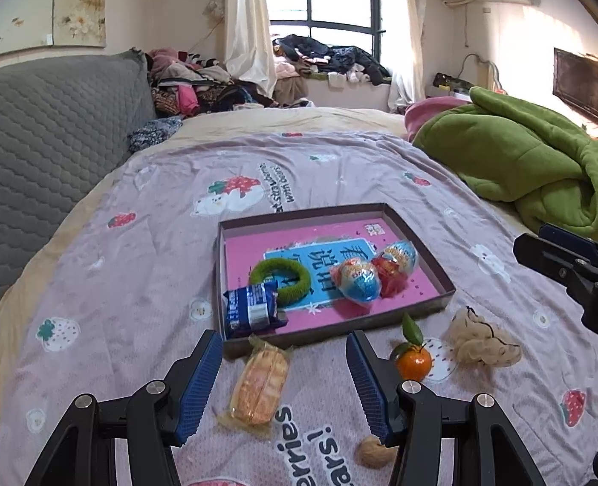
For my depth test, please say which of the shallow pink-lined box at (440,279) and the beige scrunchie at (479,343) is the farther object. Answer in a sentence.
Comparing the shallow pink-lined box at (440,279) with the beige scrunchie at (479,343), the object at greater depth is the shallow pink-lined box.

Roughly how far is the walnut at (376,453) from the wrapped orange biscuit at (261,386) in the actual scene? Answer in millimetres. A rough figure will do. Answer in a sentence.
Going straight from the walnut at (376,453) to the wrapped orange biscuit at (261,386) covers 121 millimeters.

Quick one: depth of the surface at (203,381)? Answer in millimetres. A rough figure will do. Answer in a sentence.
The estimated depth of the surface at (203,381) from the camera is 86 millimeters.

Does the camera see the walnut at (376,453) from a shorter distance than the blue snack packet at (254,310)?
yes

